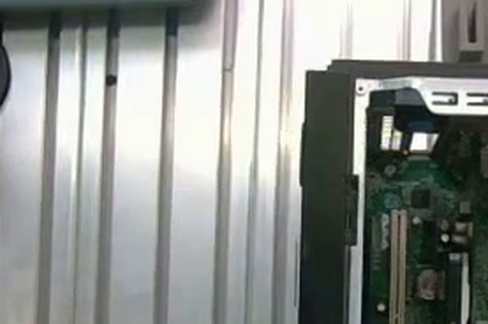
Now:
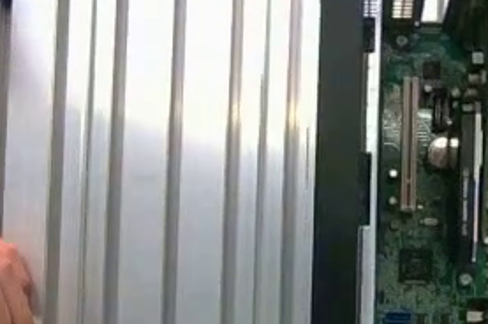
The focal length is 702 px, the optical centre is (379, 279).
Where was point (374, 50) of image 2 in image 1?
[356, 242]
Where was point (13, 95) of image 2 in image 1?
[0, 218]
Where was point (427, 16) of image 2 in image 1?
[415, 146]
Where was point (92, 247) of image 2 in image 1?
out of view
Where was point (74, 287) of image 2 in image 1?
out of view
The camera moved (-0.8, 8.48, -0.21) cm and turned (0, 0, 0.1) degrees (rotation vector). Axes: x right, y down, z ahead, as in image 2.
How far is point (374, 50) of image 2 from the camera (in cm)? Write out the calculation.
In image 1: (356, 242)
Lens distortion: small
Corrected for the turn = (356, 242) rotated by (0, 0, -0.1) degrees = (356, 242)
Disparity in y = 242 - 50 = 192 px
Pixels from centre = 242 - 279 = -37 px
Depth = (focal length * move down - pixels from centre * move ahead) / disparity = (702 * 8.48 - (-37) * (-0.21)) / 192 = (5952.96 - 7.77) / 192 = 5945.19 / 192 = 31.0 cm
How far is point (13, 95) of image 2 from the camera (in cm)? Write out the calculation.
In image 1: (0, 218)
Lens distortion: too large to triangulate
Depth: about 47.4 cm
